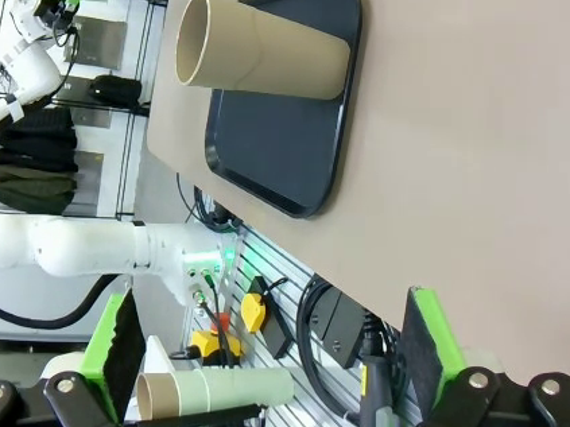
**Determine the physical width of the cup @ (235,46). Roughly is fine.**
0.07 m, roughly.

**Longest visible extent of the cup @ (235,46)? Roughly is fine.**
I make the cup @ (235,46) about 0.17 m.

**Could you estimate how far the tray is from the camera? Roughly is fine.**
That's 0.60 m.

